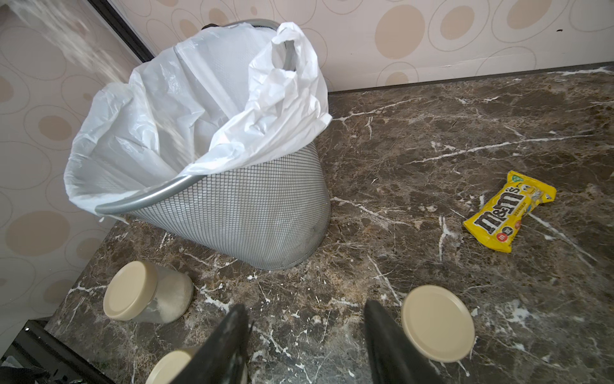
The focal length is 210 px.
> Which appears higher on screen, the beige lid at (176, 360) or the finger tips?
The finger tips.
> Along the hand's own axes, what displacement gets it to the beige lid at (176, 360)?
15.9 centimeters to the left, 20.0 centimeters down and 8.3 centimeters forward.
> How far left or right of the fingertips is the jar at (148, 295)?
24.9 centimeters to the left.
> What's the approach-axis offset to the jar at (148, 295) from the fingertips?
16.8 centimeters.
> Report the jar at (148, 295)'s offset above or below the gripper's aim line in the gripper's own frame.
19.8 centimeters down.
